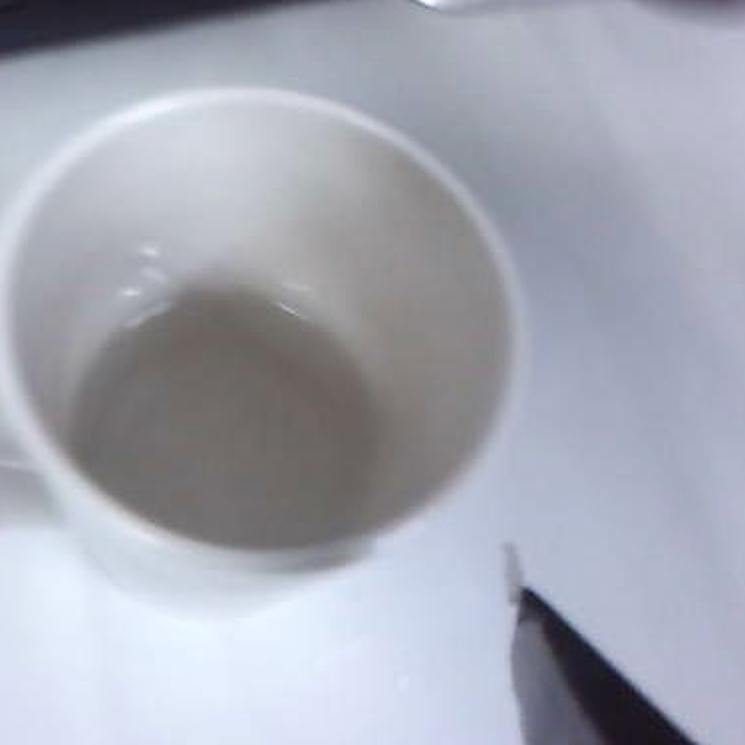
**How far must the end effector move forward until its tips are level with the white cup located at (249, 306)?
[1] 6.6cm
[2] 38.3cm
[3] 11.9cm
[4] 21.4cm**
3

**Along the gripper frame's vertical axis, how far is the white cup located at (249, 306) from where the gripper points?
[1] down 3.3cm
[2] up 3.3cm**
1

